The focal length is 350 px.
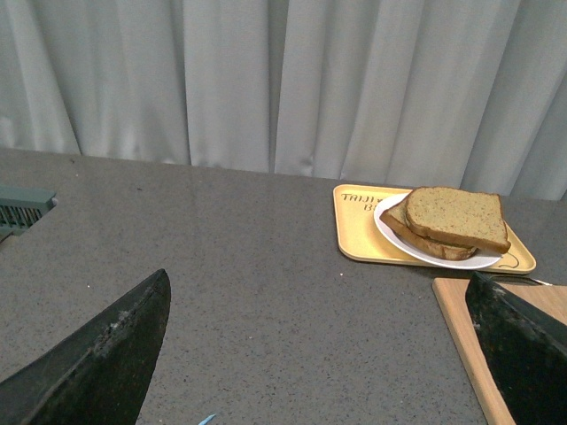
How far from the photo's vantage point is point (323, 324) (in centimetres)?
42.8

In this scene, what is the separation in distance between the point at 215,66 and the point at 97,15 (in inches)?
9.02

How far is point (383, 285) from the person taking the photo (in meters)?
0.495

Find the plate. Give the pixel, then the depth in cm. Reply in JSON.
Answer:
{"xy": [390, 235], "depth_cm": 55.1}

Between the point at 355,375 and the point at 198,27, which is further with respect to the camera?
the point at 198,27

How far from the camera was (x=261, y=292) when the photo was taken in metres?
0.469

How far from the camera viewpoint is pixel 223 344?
39.8cm

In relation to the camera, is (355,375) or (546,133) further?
(546,133)

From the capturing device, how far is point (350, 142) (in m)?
0.711

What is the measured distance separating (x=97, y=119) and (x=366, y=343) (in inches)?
27.60

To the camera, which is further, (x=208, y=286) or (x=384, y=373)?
(x=208, y=286)

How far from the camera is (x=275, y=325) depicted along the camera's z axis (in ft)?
1.388

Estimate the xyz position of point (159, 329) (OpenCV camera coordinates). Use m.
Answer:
(-0.032, 0.029, 0.091)

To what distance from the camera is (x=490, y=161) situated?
725mm

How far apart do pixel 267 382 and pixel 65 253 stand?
0.361 metres

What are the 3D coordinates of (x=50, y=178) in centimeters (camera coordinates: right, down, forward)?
(-46.5, -7.9, 70.0)

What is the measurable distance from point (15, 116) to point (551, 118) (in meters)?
1.101

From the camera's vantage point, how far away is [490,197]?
1.859ft
